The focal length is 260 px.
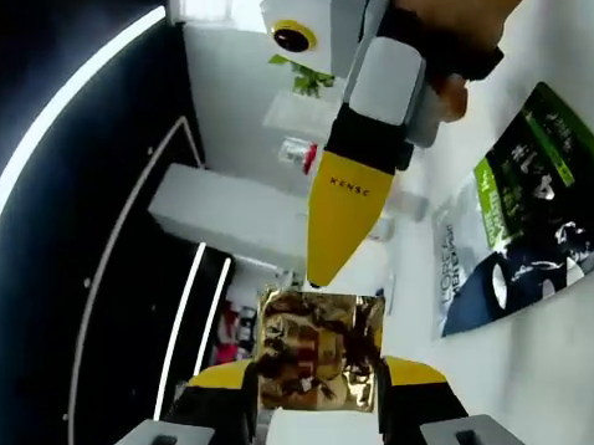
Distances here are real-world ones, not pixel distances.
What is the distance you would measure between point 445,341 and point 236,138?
11.260 feet

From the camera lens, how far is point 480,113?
17.2cm

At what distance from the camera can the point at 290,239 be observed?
9.455 feet

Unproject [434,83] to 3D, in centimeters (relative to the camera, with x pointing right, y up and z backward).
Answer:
(5.8, 6.2, -9.2)

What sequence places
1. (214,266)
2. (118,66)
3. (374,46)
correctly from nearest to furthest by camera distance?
(374,46), (118,66), (214,266)

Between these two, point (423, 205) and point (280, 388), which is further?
point (423, 205)

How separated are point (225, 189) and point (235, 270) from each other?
2.277 metres

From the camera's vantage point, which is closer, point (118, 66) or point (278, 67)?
point (118, 66)

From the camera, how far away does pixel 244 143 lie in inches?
129.84

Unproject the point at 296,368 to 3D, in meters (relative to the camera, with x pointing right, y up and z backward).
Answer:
(-0.001, -0.062, -0.100)

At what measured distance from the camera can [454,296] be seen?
154mm

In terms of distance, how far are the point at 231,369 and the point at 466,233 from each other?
172mm

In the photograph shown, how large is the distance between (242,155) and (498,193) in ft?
11.769

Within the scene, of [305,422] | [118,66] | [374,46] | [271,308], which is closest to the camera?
[374,46]

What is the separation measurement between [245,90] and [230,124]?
60.5 centimetres

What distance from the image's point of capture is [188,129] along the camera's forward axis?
304.0 cm

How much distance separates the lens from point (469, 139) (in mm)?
186

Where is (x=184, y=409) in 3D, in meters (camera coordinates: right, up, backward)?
(-0.037, -0.059, -0.063)

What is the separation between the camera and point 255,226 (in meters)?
2.880

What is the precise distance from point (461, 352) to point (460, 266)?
0.060 metres

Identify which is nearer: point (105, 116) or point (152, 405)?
point (105, 116)

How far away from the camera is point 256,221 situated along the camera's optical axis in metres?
2.898

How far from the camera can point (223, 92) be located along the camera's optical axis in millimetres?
2648
